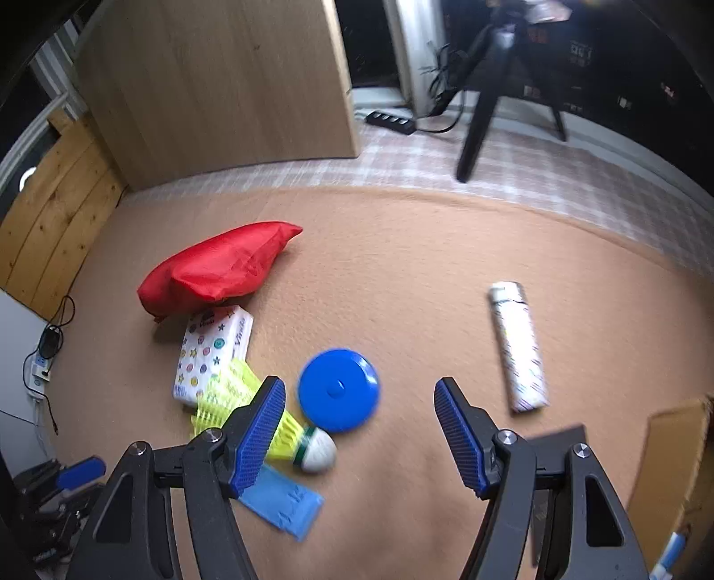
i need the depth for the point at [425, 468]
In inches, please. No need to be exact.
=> 5
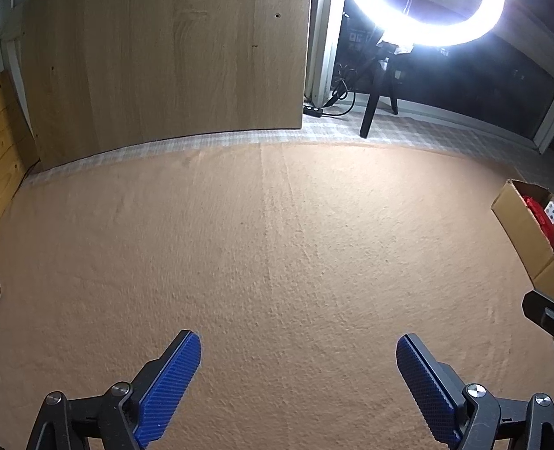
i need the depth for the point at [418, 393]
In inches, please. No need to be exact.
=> 3
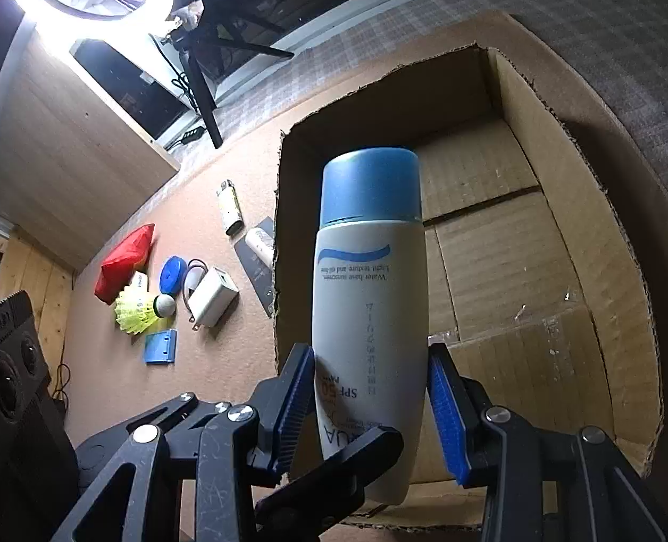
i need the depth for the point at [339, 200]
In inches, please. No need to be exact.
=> 5
